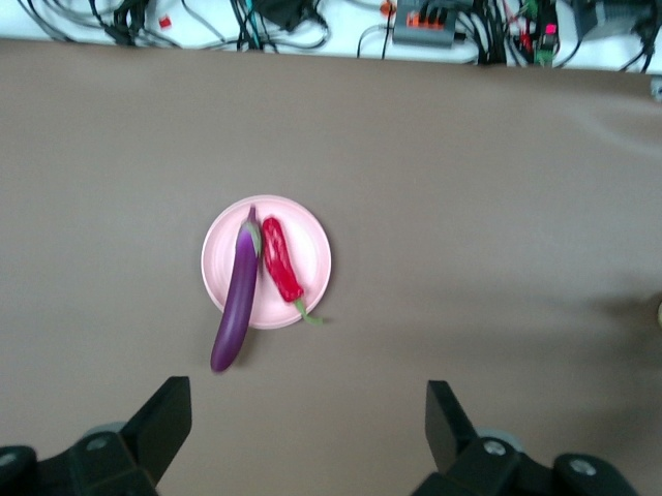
Operator: find the forward offset of the purple eggplant seen at 233,328 from the fingertips along the gripper's pointing direction
(Unit: m) Format: JSON
Robot: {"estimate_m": 0.402}
Operator: My fingers vs the purple eggplant seen at 233,328: how far apart, left to right, in m? Format: JSON Positive means left.
Robot: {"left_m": 0.135}
